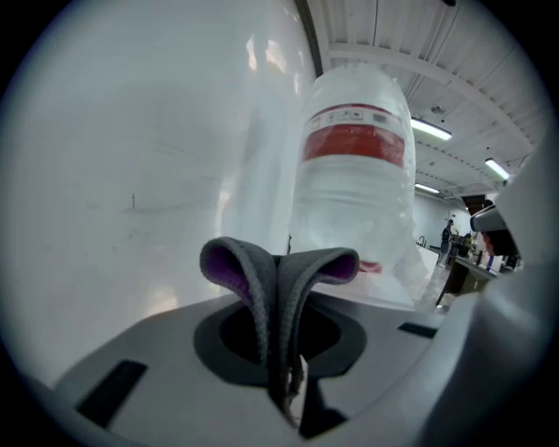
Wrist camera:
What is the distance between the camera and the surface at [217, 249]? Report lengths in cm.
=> 7.9 centimeters
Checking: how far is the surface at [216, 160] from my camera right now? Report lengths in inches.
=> 10.5 inches
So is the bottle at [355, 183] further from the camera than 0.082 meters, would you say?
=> Yes
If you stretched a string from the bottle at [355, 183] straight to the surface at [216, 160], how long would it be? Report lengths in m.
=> 0.286 meters
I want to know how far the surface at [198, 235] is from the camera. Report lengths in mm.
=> 256 millimeters
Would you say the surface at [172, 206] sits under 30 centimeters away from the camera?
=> Yes
